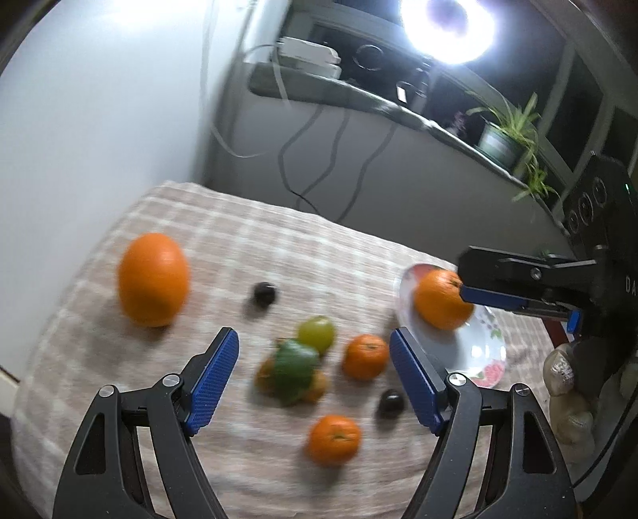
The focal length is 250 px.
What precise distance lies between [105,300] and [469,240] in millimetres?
876

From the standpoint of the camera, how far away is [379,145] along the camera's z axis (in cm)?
50.9

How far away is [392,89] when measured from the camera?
1.588 feet

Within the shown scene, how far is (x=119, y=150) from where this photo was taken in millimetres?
202

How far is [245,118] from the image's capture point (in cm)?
48.5

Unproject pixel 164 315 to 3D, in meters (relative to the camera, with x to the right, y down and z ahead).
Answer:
(-0.111, 0.037, 0.154)

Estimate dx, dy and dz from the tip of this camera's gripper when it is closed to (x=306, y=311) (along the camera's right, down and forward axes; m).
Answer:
(-0.007, 0.009, 0.103)

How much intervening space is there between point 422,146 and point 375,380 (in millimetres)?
540

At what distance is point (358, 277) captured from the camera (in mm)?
289

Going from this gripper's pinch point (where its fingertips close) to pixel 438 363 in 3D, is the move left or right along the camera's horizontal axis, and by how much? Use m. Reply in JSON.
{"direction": "right", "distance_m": 0.049}

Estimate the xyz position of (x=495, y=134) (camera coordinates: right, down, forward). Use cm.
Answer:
(54.8, -39.5, 51.1)

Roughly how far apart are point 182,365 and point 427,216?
0.68 m

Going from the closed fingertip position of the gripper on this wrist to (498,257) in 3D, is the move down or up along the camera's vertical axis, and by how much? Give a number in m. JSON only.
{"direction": "up", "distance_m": 0.038}

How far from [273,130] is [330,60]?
216 mm

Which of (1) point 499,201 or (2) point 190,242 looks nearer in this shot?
(2) point 190,242

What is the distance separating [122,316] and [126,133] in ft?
0.71

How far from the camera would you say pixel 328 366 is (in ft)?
0.65

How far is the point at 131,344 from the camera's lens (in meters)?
0.15

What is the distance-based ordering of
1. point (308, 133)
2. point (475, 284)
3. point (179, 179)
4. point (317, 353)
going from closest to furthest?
1. point (475, 284)
2. point (317, 353)
3. point (179, 179)
4. point (308, 133)

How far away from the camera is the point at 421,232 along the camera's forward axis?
67.5cm

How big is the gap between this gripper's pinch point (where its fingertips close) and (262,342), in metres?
0.08

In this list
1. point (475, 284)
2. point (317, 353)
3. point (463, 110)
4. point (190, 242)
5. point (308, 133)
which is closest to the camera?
point (475, 284)

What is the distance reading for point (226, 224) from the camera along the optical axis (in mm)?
282

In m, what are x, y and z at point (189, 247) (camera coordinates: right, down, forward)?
(-0.134, -0.020, 0.239)

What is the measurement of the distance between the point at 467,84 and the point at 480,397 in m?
1.51

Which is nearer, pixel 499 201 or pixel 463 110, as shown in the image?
pixel 499 201

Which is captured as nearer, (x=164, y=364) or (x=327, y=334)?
(x=164, y=364)
